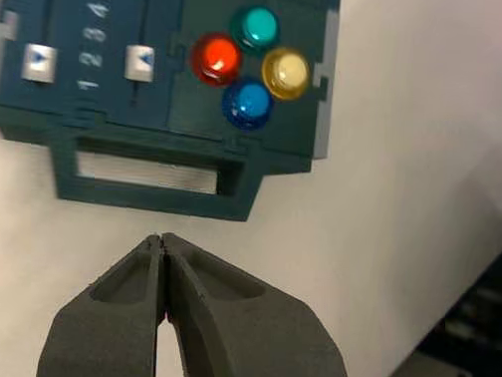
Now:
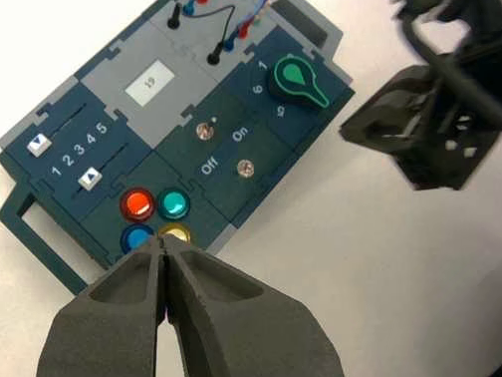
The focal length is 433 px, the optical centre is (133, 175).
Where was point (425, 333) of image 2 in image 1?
[396, 260]
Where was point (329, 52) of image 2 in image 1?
out of view
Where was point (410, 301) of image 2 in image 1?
[380, 224]
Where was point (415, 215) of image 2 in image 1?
[389, 113]
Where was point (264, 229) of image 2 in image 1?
hidden
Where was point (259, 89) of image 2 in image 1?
out of view
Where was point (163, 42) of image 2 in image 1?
out of view
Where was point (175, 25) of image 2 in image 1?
out of view
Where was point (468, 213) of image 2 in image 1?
[450, 106]
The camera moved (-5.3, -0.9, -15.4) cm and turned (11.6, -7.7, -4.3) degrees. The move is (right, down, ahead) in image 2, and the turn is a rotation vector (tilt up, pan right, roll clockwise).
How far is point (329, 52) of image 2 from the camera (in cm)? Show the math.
In image 1: out of view, so can't triangulate
Depth ≈ 45.2 cm
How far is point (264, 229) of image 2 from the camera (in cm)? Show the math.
In image 1: hidden, so can't triangulate
Depth ≈ 49.2 cm
